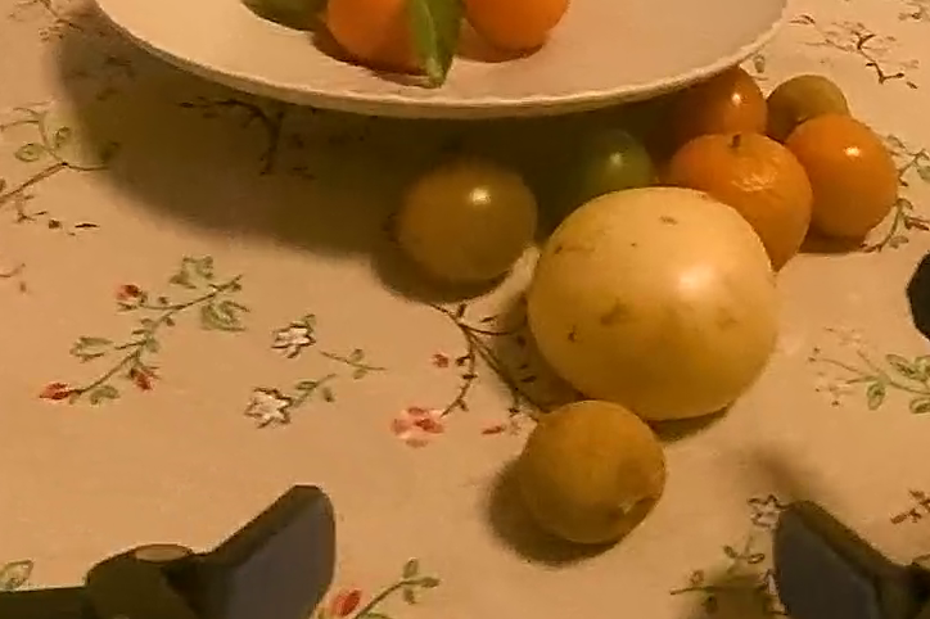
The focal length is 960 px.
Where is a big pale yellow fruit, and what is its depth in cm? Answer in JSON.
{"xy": [651, 306], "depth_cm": 17.7}
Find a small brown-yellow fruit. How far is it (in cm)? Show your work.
Location: (591, 473)
Endpoints: (545, 537), (633, 412)
Size in pixels = √((633 − 545)² + (537 − 412)²) = 153 px
Real size ≈ 2.7 cm
Distance from the camera = focal length × real size ÷ size in pixels = 960 × 2.7 ÷ 153 = 16.9 cm
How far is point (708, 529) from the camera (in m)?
0.177
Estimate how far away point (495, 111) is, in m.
0.200
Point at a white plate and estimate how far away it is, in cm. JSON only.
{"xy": [649, 30], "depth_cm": 27.9}
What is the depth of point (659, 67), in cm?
24.3
